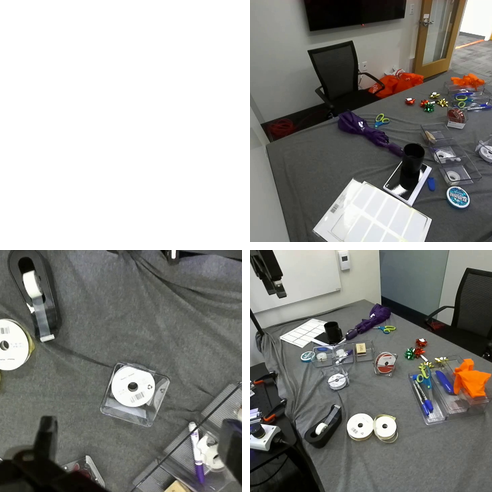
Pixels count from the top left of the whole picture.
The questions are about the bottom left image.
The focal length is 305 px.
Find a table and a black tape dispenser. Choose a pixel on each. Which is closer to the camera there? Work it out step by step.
Table: at (76, 382), depth ≈ 63.8 cm
Black tape dispenser: at (51, 307), depth ≈ 54.2 cm
Compare the depths: 54.2 < 63.8
Closer: black tape dispenser
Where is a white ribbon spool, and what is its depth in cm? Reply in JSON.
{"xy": [126, 392], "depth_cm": 59.3}
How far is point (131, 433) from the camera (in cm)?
66.0
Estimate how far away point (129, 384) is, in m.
0.602
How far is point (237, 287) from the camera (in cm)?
51.5
